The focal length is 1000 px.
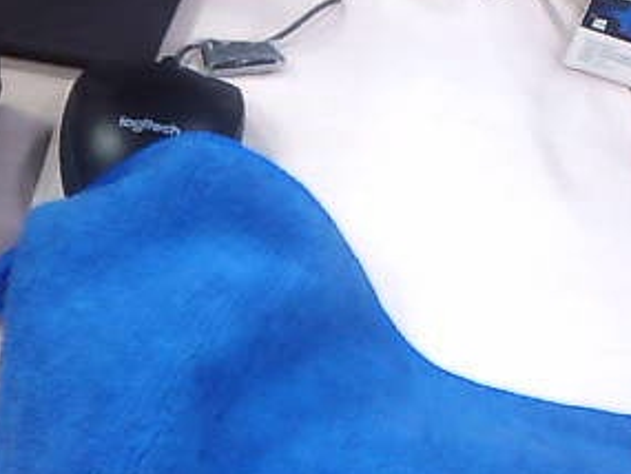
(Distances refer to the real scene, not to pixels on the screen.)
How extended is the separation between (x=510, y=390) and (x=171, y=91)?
0.15m

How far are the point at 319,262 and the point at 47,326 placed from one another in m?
0.07

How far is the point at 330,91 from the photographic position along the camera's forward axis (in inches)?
17.21

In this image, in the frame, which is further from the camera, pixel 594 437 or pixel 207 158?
pixel 594 437

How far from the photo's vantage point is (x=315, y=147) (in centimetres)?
39.7

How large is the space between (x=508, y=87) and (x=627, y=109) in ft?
0.19

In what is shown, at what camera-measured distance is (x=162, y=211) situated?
25.1 cm

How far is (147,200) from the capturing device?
0.827ft

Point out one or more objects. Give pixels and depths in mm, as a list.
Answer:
- black mouse (138, 118): 328 mm

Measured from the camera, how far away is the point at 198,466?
219 mm

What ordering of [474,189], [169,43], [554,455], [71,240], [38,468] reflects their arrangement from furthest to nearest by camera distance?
1. [169,43]
2. [474,189]
3. [554,455]
4. [71,240]
5. [38,468]

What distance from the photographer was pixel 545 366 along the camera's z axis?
0.32m

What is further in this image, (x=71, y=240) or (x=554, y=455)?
(x=554, y=455)

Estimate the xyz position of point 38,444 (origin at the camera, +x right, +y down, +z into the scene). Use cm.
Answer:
(-5.9, 4.4, 21.3)

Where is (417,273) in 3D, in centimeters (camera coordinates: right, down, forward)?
(3.5, 1.3, 34.4)

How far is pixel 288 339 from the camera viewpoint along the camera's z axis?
9.85 inches

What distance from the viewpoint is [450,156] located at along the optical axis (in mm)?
412

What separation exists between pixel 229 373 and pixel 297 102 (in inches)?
8.35
